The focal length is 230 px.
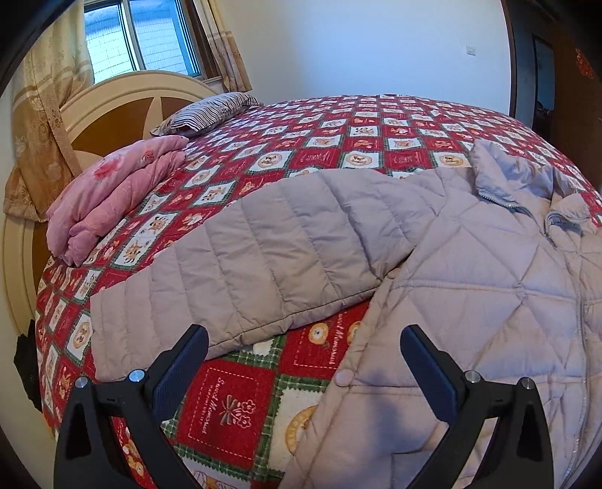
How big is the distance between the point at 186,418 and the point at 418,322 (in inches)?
8.25

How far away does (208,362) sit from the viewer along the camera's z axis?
188mm

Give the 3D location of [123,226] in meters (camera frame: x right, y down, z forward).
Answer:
(-0.428, -0.079, 0.429)

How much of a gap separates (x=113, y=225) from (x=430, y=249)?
65.0 cm

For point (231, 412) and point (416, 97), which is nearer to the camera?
point (231, 412)

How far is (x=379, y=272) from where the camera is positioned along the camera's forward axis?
207 mm

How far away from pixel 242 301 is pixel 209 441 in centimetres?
13.3

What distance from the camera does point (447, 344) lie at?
13.1cm

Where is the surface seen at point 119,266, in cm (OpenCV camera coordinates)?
(-32.9, 1.3, 31.9)

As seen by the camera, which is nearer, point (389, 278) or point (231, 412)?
point (231, 412)

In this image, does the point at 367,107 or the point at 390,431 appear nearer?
the point at 390,431

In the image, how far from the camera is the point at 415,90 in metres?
1.414

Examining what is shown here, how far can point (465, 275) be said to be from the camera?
15.9cm

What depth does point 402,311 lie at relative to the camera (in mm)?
158

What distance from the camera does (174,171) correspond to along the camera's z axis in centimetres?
59.5

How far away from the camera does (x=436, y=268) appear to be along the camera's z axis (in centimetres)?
17.1

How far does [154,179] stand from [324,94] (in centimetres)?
175.8

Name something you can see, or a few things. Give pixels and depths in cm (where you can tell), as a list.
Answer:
- folded pink quilt (113,196): 44.0 cm
- cream headboard (124,102)
- striped pillow (207,113): 89.8 cm
- pale lilac-grey quilted jacket (470,286): 15.2 cm
